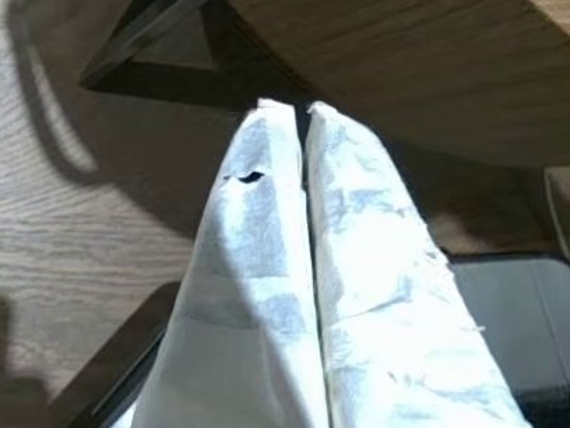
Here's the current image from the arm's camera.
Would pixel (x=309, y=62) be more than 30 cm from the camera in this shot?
Yes

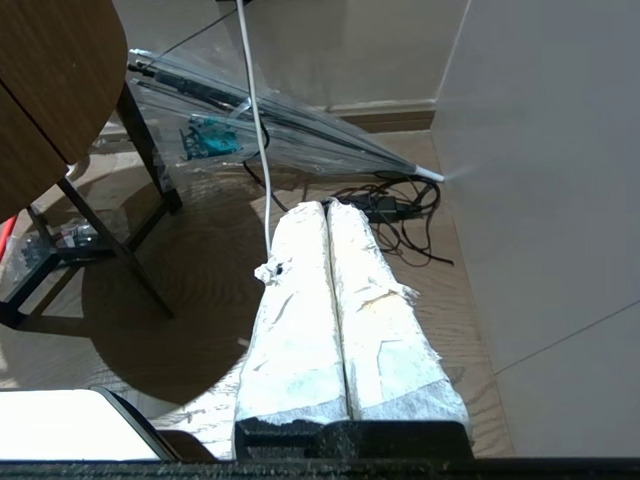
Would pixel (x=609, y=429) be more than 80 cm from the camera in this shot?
No

